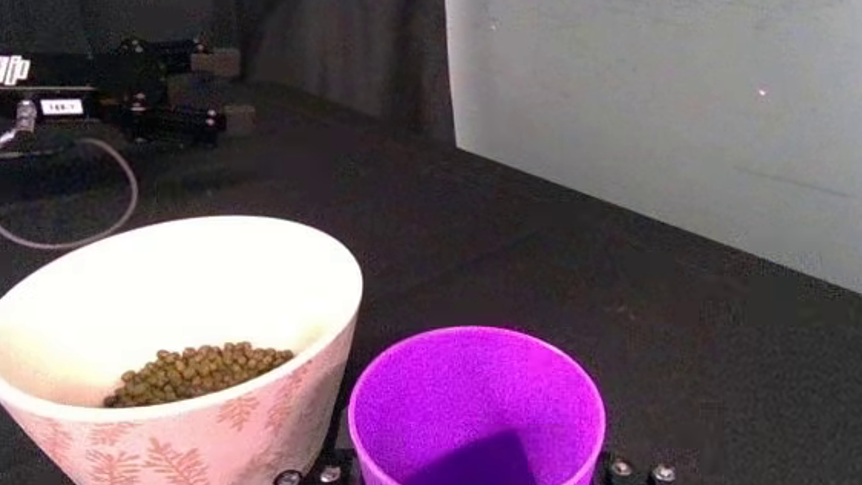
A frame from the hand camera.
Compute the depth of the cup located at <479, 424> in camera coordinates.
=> 6.5 in
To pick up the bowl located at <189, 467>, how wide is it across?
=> 5.2 in
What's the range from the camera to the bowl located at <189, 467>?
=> 7.4 in
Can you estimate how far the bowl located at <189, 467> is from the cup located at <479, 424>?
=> 3.8 in
